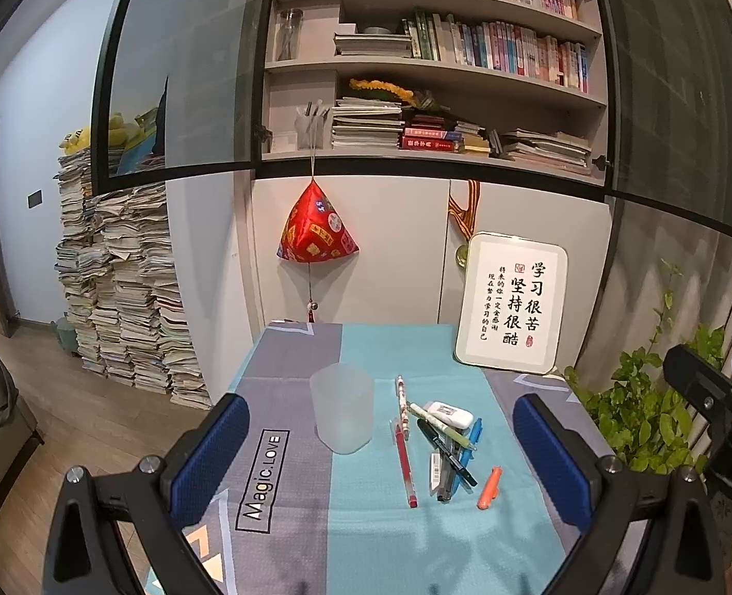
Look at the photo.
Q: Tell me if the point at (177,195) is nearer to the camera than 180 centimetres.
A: yes
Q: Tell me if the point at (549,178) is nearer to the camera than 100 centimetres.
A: yes
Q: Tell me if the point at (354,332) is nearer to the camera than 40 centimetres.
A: no
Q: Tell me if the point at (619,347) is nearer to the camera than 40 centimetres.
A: no
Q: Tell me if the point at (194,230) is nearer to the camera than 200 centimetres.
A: yes
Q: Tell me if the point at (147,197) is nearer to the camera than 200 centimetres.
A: yes
